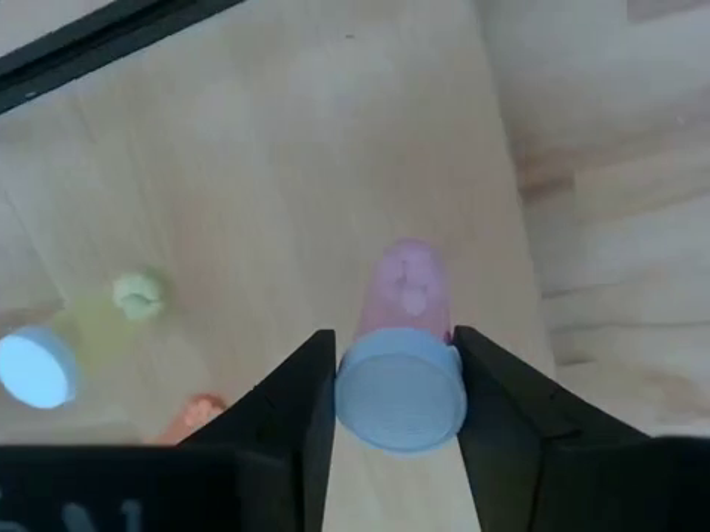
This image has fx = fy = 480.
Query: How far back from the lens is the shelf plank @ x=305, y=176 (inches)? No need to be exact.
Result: About 6in from the camera.
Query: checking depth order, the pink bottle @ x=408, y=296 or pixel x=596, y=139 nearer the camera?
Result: The pink bottle @ x=408, y=296 is nearer.
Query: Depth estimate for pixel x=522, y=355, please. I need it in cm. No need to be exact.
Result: Estimated at 17cm.
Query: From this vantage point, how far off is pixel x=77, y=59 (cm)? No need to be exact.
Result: Maybe 17cm.
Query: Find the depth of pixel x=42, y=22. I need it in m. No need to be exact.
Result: Close to 0.18m.
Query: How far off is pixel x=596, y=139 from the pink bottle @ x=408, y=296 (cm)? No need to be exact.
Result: Straight line: 11cm.
